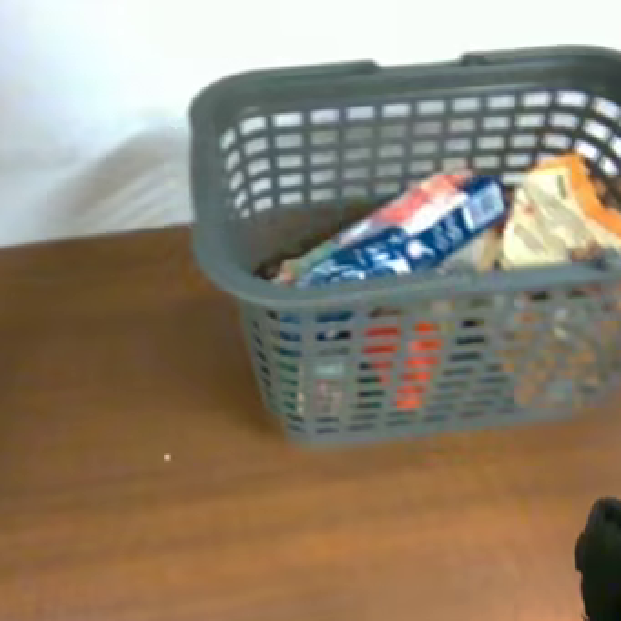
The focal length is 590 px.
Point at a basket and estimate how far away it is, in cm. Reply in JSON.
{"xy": [423, 354], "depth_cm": 45.6}
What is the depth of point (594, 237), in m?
0.541
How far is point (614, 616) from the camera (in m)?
0.091
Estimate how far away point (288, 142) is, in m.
0.600
